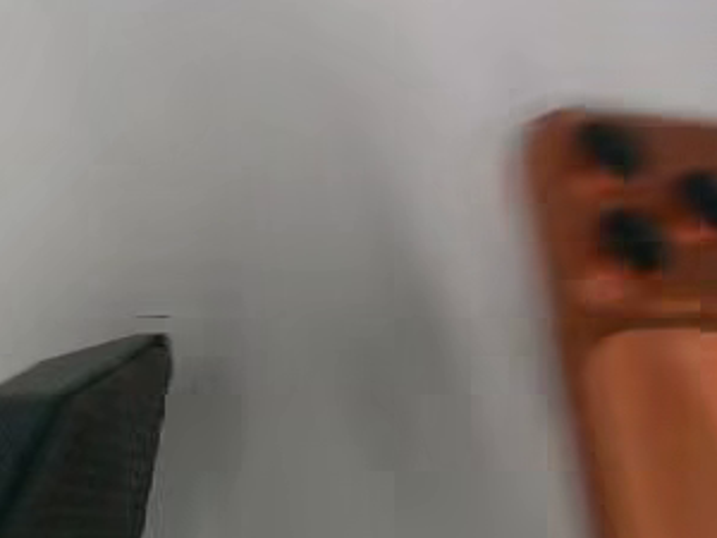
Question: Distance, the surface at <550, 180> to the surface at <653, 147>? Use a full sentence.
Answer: As the crow flies, the surface at <550, 180> to the surface at <653, 147> is 2.4 centimeters.

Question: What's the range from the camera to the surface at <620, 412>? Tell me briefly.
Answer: The depth at the surface at <620, 412> is 15.5 centimeters.

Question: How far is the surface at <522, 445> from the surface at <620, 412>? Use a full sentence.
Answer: The surface at <522, 445> and the surface at <620, 412> sit about 1.7 centimeters from each other.

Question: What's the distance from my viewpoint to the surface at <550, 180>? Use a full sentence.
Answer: The distance between the lens and the surface at <550, 180> is 16.7 centimeters.

